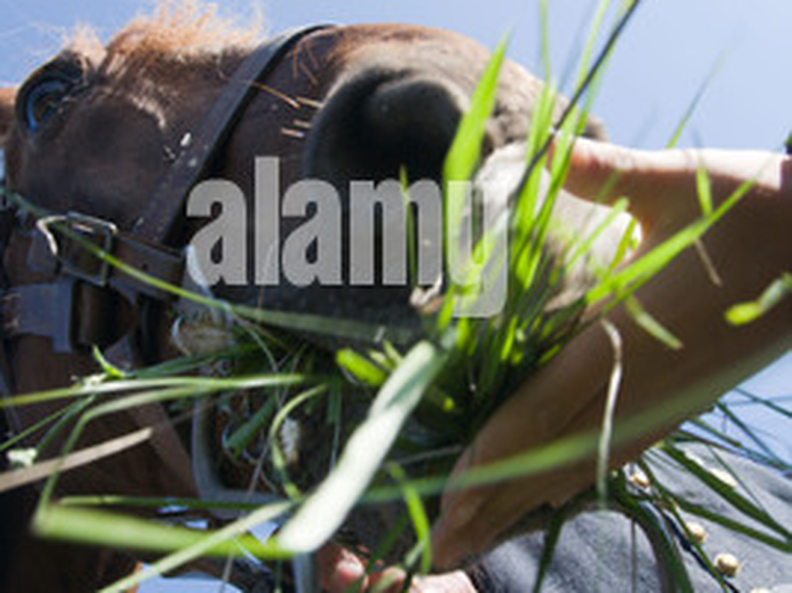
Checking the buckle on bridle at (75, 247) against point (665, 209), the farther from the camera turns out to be the buckle on bridle at (75, 247).
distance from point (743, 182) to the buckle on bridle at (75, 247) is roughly 366mm
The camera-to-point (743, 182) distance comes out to 396mm.
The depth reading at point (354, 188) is 462mm.
